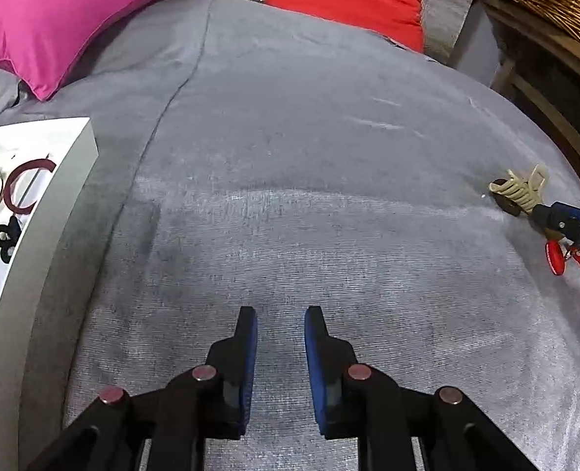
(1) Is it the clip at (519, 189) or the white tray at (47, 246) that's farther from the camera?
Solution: Probably the clip.
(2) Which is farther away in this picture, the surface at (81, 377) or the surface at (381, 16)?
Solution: The surface at (381, 16) sits farther back.
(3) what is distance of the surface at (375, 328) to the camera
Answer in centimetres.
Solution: Looks like 16.5 centimeters.
